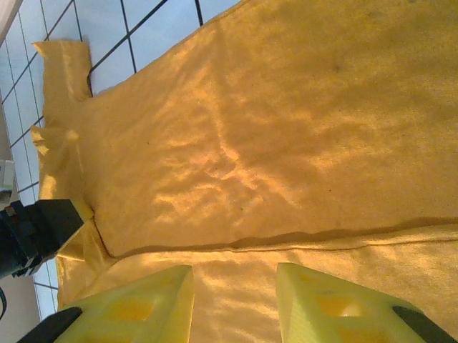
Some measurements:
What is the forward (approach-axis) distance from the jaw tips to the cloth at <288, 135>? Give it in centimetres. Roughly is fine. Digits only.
11
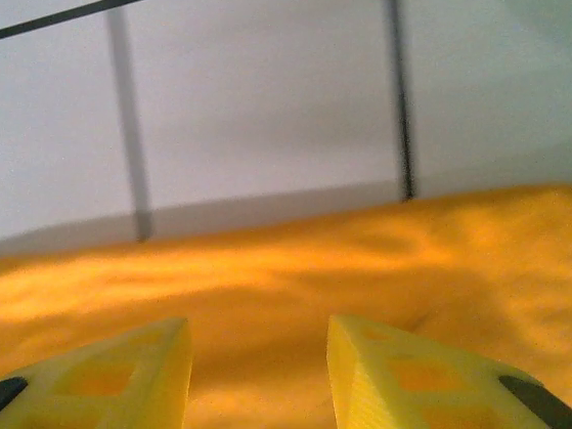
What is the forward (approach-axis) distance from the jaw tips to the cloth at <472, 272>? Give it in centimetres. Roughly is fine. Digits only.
3
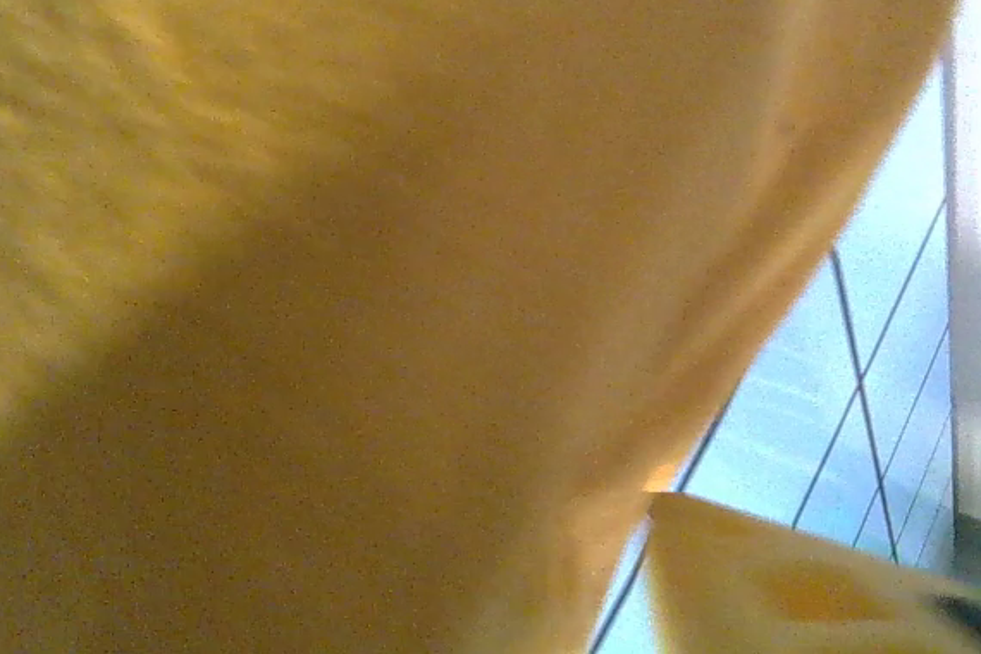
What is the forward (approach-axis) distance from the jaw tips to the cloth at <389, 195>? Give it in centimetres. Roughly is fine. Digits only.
2
